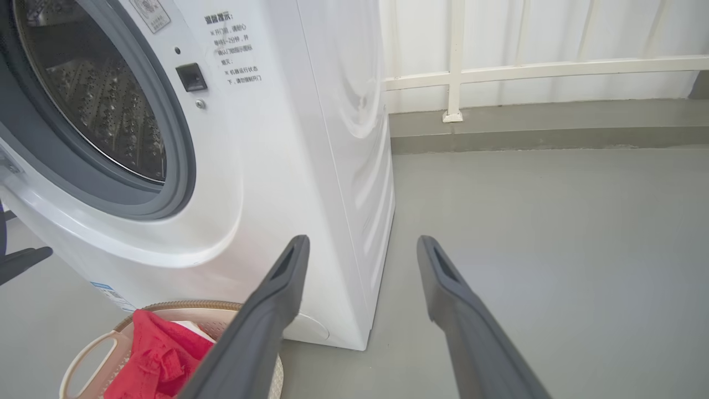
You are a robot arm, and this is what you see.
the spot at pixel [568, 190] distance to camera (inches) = 26
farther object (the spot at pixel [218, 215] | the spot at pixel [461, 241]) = spot at pixel [461, 241]
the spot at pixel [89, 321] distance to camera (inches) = 23
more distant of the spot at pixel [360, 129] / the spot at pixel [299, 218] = spot at pixel [360, 129]
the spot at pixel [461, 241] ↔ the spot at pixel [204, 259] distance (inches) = 19
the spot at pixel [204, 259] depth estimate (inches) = 14
